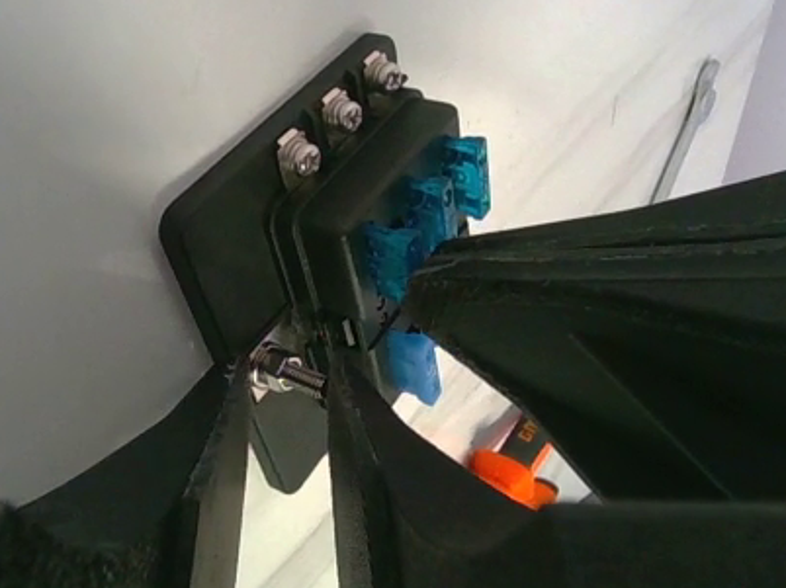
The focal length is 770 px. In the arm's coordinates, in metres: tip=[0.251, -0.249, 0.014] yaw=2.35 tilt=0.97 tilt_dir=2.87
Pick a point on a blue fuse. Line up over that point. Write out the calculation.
Blue fuse: pixel (464, 153)
Going straight down, the gripper lands at: (256, 364)
Gap right in the image ≈ 0.042 m
Gap up in the image ≈ 0.036 m
Image right, in the arm's axes = (cos(yaw), sin(yaw)) = (cos(2.35), sin(2.35)) = (-0.703, 0.711)
Image up, in the arm's axes = (-sin(yaw), cos(yaw)) = (-0.711, -0.703)
Move = gap right × image right + gap up × image up = 0.042 × (-0.703, 0.711) + 0.036 × (-0.711, -0.703) = (-0.055, 0.005) m
Goal = tip + move = (0.251, -0.249) + (-0.055, 0.005) = (0.196, -0.244) m
Length of the move = √((-0.055)² + 0.005²) = 0.055 m
Already lined up (within 0.02 m)? 0.055 ≥ 0.02, so no
